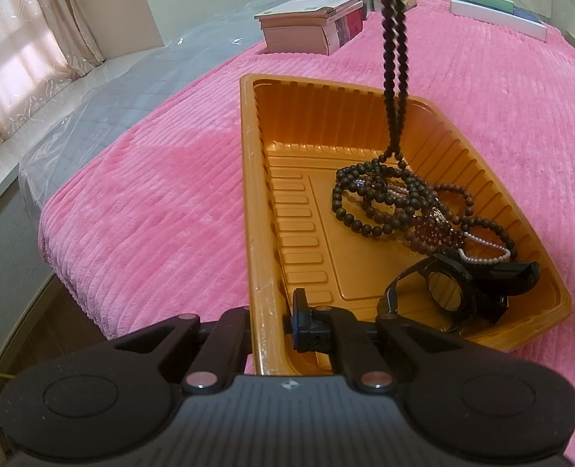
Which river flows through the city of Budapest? The Danube
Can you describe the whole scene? A gripper with black jaws is at the bottom of the view, in front of a shiny orange-brown tray on pink cloth. The tray holds dark beaded strands, a paler strand and a black item with a curved band, and one dark strand rises up out of view. A box sits behind the tray, with clear plastic sheeting and a pale curtain off to the left.
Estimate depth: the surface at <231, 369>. Roughly 64 millimetres.
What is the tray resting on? The tray is resting on a pink, soft-looking cloth.
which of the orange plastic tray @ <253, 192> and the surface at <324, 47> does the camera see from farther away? The surface at <324, 47>.
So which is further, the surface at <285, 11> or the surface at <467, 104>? The surface at <285, 11>.
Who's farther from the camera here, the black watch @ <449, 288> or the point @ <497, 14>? The point @ <497, 14>.
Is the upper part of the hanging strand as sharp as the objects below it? No, the top of the hanging strand is blurred, while the objects below it look fairly clear.
